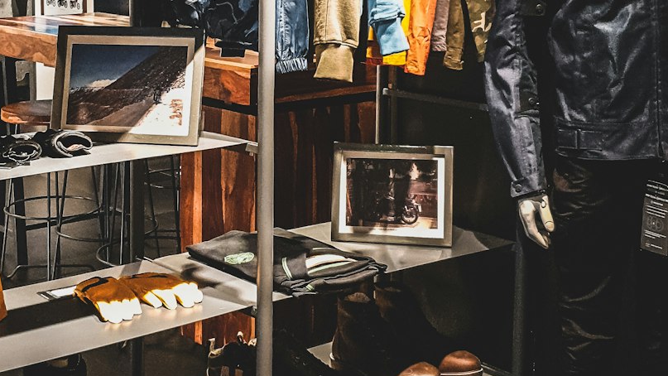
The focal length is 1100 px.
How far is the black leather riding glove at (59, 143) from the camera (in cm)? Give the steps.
Edge pixels: (34, 140), (93, 144)
Actual size ≈ 12.4 cm
Apparent size = √((93 − 34)² + (144 − 140)²) = 59 px
Distance from the camera = focal length × actual size ÷ apparent size = 1100 × 12.4 ÷ 59 = 231.2 cm
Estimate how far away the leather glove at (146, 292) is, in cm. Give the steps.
Edge pixels: (80, 300), (199, 289)
Actual size ≈ 27.0 cm
Apparent size = √((199 − 80)² + (300 − 289)²) = 120 px
Distance from the camera = focal length × actual size ÷ apparent size = 1100 × 27.0 ÷ 120 = 247.5 cm
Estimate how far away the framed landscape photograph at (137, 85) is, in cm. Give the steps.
Edge pixels: (54, 85), (203, 85)
Actual size ≈ 33.7 cm
Apparent size = 203 − 54 = 149 px
Distance from the camera = focal length × actual size ÷ apparent size = 1100 × 33.7 ÷ 149 = 248.8 cm
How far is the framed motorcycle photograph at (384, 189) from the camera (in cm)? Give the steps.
Edge pixels: (332, 195), (452, 195)
Actual size ≈ 32.4 cm
Apparent size = 452 − 332 = 120 px
Distance from the camera = focal length × actual size ÷ apparent size = 1100 × 32.4 ÷ 120 = 297.0 cm
